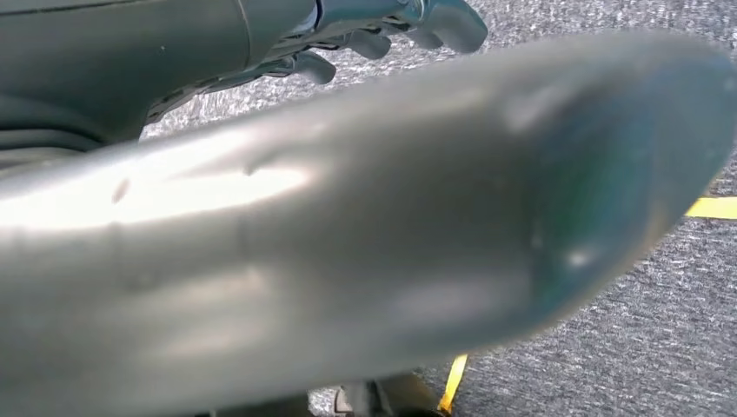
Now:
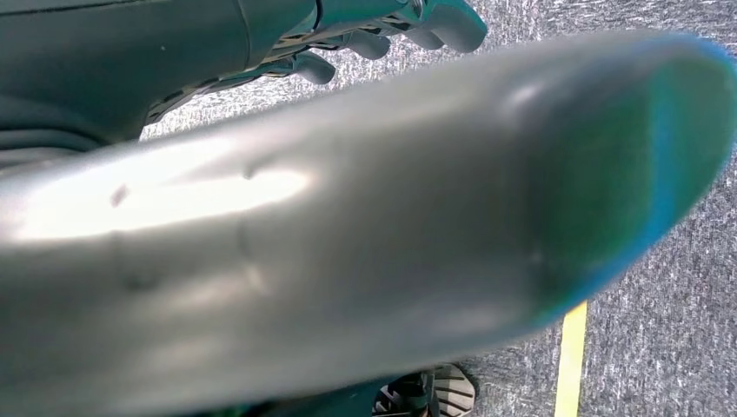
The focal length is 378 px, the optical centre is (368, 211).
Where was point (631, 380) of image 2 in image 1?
out of view
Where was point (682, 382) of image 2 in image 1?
out of view
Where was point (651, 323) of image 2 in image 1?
out of view
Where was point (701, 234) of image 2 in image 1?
out of view
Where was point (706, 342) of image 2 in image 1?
out of view
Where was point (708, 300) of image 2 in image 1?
out of view
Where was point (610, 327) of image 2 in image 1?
out of view
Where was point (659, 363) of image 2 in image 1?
out of view
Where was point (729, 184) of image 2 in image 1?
out of view
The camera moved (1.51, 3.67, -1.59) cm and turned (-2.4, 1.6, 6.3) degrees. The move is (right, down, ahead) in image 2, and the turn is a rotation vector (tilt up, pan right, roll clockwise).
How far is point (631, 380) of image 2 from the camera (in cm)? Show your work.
Same point in image 1: out of view, so can't triangulate
Estimated depth ≈ 35.2 cm
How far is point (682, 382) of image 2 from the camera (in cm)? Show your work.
Same point in image 1: out of view, so can't triangulate
Estimated depth ≈ 33.5 cm
